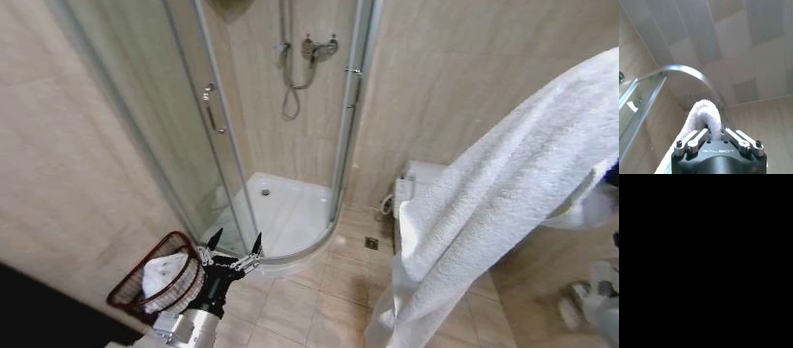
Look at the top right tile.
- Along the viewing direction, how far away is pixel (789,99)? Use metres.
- Approximately 1.354 metres.
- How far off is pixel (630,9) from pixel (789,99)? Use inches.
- Around 77.1 inches.
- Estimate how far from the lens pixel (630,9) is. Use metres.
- 1.301 metres from the camera.
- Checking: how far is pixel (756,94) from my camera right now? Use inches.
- Estimated at 57.8 inches.
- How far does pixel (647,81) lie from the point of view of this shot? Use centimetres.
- Estimated at 124.7 centimetres.
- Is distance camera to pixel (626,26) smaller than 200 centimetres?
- yes
